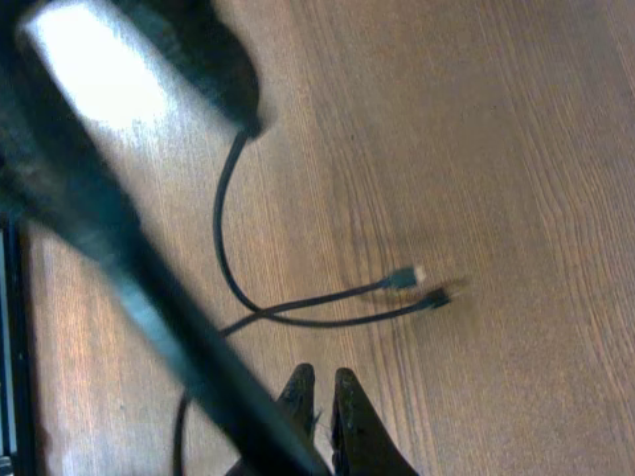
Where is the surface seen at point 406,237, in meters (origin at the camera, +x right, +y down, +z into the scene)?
(0.079, -0.001, 0.377)

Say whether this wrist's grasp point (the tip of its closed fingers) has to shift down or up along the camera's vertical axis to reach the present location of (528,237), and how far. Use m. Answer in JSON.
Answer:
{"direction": "up", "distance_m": 0.035}

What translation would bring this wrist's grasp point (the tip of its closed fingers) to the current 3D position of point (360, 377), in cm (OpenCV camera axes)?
(3.4, 8.4, 26.9)

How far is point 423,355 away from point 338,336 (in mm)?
74

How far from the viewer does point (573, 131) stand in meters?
0.369

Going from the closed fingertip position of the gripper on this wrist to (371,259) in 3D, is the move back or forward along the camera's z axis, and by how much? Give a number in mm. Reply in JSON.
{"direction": "forward", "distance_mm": 284}

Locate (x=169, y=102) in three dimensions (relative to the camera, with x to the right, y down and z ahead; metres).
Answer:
(-0.150, -0.138, 0.439)

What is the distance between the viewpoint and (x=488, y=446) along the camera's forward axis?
1.115 ft

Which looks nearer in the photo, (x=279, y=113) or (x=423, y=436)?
(x=423, y=436)

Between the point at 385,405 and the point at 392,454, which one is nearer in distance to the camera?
the point at 392,454

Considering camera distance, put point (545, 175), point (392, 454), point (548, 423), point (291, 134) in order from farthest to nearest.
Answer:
point (291, 134), point (545, 175), point (548, 423), point (392, 454)

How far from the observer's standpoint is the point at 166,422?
1.268 feet

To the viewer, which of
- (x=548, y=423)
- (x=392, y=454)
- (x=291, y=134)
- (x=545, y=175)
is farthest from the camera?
(x=291, y=134)

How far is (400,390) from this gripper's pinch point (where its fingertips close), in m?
0.287

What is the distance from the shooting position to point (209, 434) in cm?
37.8

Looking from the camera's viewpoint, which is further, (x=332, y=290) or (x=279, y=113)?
(x=279, y=113)

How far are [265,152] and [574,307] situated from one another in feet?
0.995

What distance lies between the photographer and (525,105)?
1.245 ft

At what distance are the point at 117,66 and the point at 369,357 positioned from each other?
39.3 centimetres

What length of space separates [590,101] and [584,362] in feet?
0.742

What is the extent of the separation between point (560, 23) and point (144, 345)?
0.487 m

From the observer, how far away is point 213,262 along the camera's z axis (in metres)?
0.403

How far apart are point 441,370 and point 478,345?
3.7cm

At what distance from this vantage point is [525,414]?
1.113ft

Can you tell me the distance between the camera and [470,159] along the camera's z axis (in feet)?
1.245

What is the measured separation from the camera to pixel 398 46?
16.05 inches

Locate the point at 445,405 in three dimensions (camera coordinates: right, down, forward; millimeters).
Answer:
(105, 138, 350)
